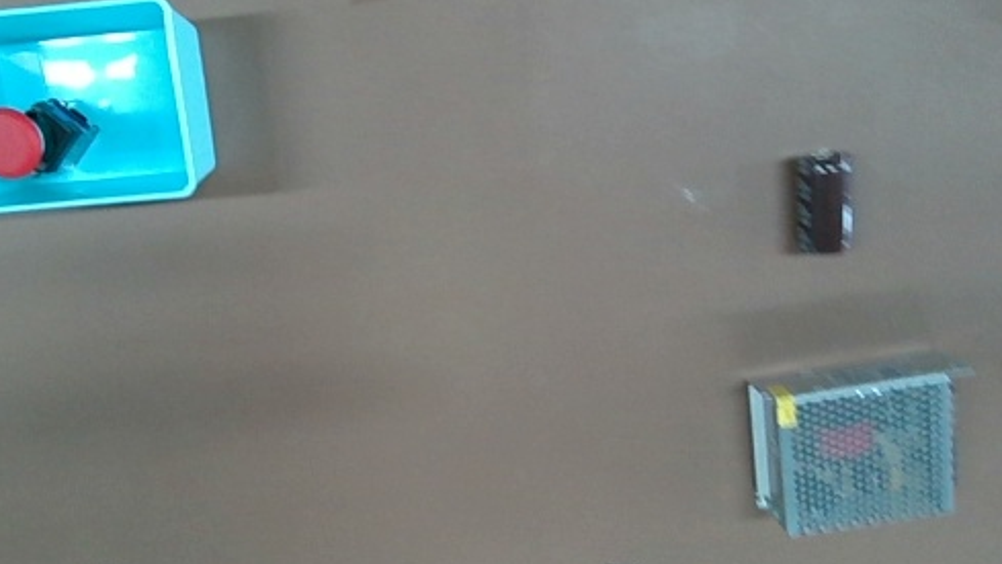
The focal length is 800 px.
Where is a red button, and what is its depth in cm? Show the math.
Pixel: (5, 136)
Edges: (8, 107), (8, 177)
Size in pixels = 177 - 107 = 70 px
True size ~ 3.8 cm
Depth = focal length * true size / size in pixels = 800 * 3.8 / 70 = 43.4 cm
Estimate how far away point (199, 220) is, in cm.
51.8
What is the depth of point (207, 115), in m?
0.494
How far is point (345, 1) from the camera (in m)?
0.485
